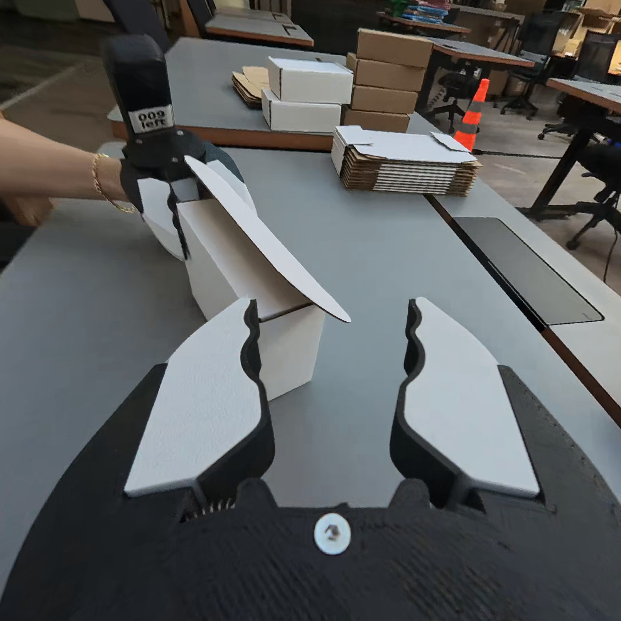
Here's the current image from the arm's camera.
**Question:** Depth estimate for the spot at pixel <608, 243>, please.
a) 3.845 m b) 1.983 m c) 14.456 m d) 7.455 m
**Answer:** b) 1.983 m

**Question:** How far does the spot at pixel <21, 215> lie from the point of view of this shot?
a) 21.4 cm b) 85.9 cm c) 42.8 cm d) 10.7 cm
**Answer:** b) 85.9 cm

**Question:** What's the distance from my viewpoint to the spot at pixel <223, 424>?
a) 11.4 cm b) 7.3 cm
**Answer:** b) 7.3 cm

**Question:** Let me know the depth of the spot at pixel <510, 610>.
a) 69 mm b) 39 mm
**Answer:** b) 39 mm

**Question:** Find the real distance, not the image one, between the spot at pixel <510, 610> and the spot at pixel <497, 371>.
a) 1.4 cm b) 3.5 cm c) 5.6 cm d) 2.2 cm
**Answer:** c) 5.6 cm

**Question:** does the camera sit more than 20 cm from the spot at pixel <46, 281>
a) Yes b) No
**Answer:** a) Yes

